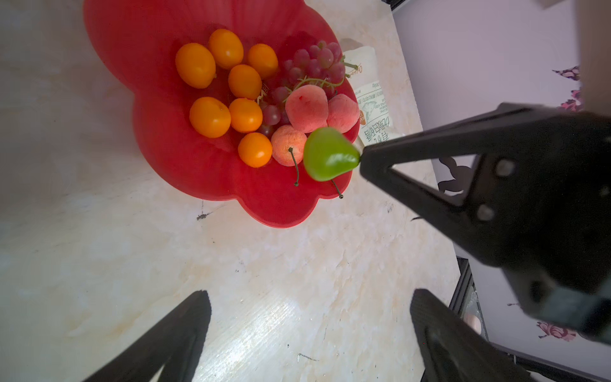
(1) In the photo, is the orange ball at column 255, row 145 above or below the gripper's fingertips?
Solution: above
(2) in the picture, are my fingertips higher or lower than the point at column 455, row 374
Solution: higher
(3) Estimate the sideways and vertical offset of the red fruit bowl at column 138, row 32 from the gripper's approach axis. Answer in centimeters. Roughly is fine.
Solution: left by 12 cm, up by 11 cm
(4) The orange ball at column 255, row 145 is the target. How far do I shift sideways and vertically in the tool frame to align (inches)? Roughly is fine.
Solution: left by 2 in, up by 1 in
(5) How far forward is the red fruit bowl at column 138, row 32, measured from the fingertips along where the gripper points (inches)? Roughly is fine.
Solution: about 5 in
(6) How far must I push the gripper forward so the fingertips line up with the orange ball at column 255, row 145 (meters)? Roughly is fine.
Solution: about 0.14 m
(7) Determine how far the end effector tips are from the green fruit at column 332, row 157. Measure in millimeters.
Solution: about 72 mm
